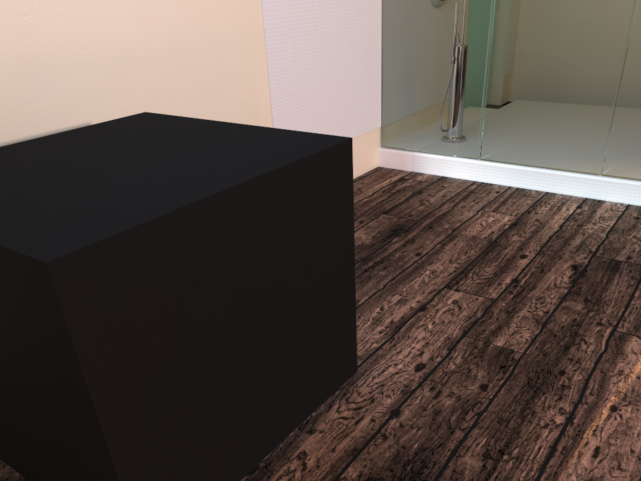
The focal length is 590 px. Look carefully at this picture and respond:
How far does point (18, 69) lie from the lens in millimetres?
1920

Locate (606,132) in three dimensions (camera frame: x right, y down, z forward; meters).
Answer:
(1.49, -0.56, 3.12)

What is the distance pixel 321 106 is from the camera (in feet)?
10.8

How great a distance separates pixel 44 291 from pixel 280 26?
225 cm

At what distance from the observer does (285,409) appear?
1.60 metres

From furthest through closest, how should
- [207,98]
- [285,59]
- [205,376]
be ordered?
[285,59], [207,98], [205,376]

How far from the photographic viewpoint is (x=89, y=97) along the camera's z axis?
84.4 inches

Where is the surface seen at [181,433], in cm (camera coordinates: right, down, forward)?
(-30, 42, 127)

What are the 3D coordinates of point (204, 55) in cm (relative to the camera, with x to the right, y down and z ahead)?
(-49, -78, 255)

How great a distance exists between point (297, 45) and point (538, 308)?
1.74 metres

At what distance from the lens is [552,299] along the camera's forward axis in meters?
2.28

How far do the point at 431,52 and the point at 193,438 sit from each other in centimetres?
284

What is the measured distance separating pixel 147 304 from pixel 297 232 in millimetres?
452

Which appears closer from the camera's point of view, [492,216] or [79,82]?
[79,82]

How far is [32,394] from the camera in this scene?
1214 mm

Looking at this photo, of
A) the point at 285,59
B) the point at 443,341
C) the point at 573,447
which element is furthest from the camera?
the point at 285,59

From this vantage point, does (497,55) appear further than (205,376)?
Yes

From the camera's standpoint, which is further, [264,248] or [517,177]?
[517,177]

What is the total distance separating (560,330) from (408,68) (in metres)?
2.08

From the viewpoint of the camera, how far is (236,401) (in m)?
1.41

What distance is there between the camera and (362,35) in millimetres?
3483

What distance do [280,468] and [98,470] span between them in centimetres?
52

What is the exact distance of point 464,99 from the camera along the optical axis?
3493 mm
